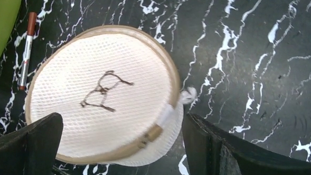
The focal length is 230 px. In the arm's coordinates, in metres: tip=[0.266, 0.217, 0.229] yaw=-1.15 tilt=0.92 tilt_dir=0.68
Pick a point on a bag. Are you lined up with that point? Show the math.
Bag: pixel (103, 94)
Going straight down, the gripper lands at: (147, 108)
Error right in the picture ≈ -0.048 m
Error up in the picture ≈ 0.014 m
Picture right, in the arm's axes = (cos(yaw), sin(yaw)) = (cos(-1.15), sin(-1.15)) = (0.408, -0.913)
Picture up, in the arm's axes = (-sin(yaw), cos(yaw)) = (0.913, 0.408)
Move = error right × picture right + error up × picture up = -0.048 × (0.408, -0.913) + 0.014 × (0.913, 0.408) = (-0.007, 0.050) m
New position = tip + move = (0.266, 0.217) + (-0.007, 0.050) = (0.259, 0.267) m
Length of the move = √((-0.007)² + 0.050²) = 0.050 m
Lined up (within 0.02 m)? 0.050 ≥ 0.02, so no
